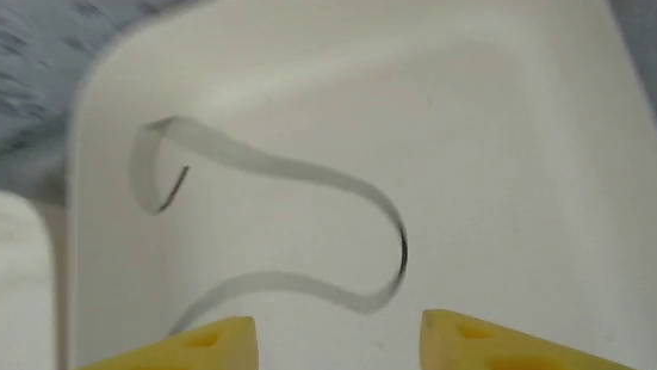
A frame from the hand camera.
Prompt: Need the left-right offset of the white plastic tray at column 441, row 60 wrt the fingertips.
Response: Right 6.1cm

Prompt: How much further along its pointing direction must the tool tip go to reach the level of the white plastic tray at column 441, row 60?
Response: 19.3cm

